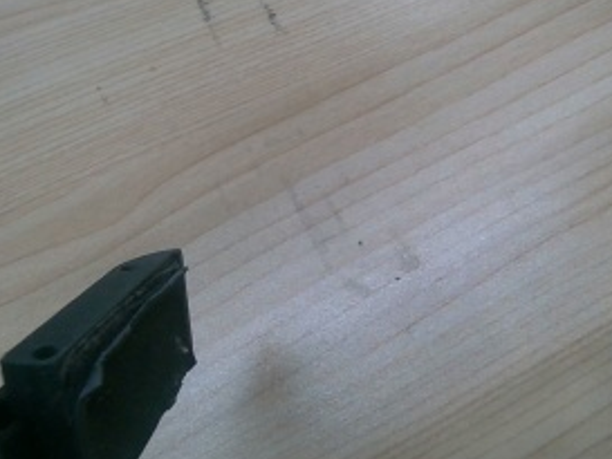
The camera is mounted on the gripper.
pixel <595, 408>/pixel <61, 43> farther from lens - pixel <61, 43>
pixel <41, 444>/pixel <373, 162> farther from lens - pixel <373, 162>
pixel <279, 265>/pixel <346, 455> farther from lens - pixel <279, 265>
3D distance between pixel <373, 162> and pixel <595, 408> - 8.9 centimetres
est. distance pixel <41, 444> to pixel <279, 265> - 8.1 centimetres
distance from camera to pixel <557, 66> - 15.1 centimetres
